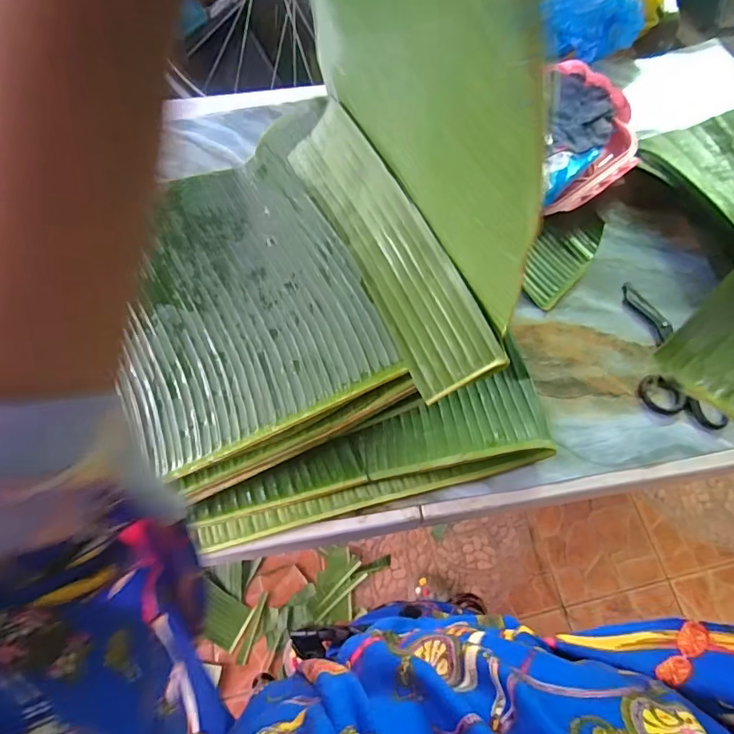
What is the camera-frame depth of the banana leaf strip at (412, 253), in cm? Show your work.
Opposite edges: (321, 116), (470, 381)
Actual size across the line of sight ≈ 29.6 cm
Size in the image = √((470 − 321)² + (381 − 116)²) = 304 px
Focal length ≈ 460 px
Depth = focal length × actual size ÷ size in the image = 460 × 29.6 ÷ 304 = 44.8 cm
